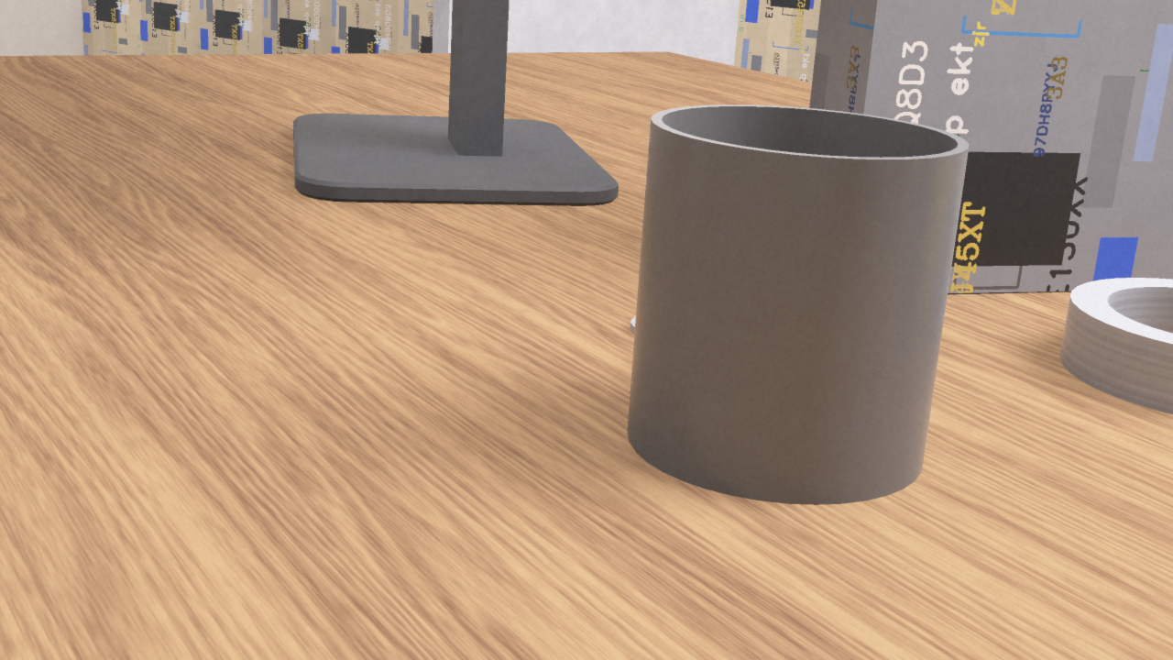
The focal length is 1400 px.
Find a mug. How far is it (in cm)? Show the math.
Position in the image: (792, 299)
Edge pixels: (638, 289), (943, 320)
Apparent size = sqrt((943 - 638)^2 + (320 - 289)^2) = 307 px
Physical size ≈ 8.5 cm
Depth = focal length * physical size / apparent size = 1400 * 8.5 / 307 = 38.8 cm
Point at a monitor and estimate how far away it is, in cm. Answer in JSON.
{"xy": [456, 151], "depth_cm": 79.7}
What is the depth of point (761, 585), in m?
0.336
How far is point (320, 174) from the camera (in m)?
0.715
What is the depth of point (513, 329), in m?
0.518
